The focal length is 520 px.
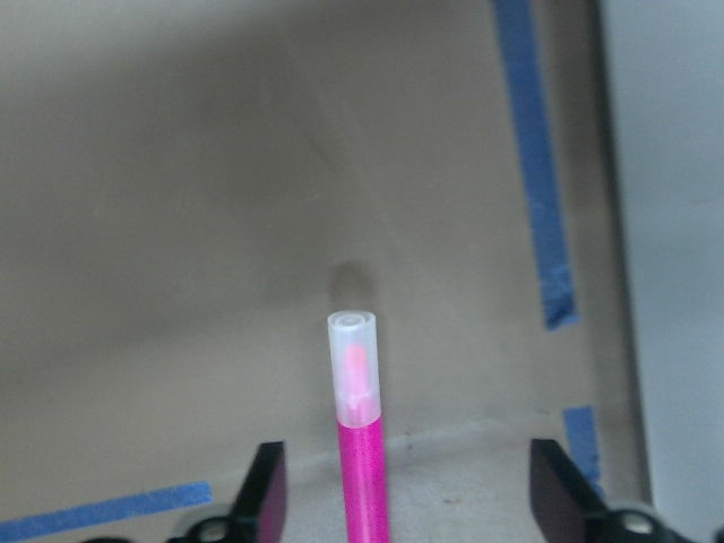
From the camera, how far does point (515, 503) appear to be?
209 mm

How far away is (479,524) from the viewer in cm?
21.2

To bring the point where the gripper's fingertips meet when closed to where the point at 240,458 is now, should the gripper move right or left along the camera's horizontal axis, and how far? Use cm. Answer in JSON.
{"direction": "left", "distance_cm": 6.1}

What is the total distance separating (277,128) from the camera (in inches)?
6.64

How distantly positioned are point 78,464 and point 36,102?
137mm

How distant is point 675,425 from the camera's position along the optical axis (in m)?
0.192

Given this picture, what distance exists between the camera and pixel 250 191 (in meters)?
0.175

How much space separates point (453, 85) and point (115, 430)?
176 millimetres

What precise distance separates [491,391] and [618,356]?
47mm

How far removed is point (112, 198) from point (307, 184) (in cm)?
6.6

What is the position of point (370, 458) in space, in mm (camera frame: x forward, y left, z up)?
(199, -1, -72)

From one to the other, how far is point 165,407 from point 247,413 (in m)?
0.031

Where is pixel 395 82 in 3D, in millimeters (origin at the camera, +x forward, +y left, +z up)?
(164, -9, 59)

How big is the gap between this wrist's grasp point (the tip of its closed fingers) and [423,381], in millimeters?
39

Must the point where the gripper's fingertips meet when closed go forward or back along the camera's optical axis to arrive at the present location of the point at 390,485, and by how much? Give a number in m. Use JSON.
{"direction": "forward", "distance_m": 0.047}

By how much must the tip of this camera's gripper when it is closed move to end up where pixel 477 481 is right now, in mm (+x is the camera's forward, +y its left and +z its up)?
(45, -32, -25)

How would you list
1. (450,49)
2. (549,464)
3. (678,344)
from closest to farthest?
(549,464) < (450,49) < (678,344)

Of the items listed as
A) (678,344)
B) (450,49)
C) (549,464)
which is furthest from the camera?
(678,344)

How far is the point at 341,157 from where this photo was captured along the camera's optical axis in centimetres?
17.1

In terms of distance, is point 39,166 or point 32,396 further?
point 32,396

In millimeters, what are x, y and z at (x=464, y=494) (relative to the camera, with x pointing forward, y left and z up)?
(208, -39, -89)

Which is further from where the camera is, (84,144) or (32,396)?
(32,396)

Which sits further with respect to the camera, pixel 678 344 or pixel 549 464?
pixel 678 344

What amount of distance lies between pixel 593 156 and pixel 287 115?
0.326 ft

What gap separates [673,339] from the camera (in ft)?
0.596

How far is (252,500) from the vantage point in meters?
0.118

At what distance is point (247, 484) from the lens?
0.126m
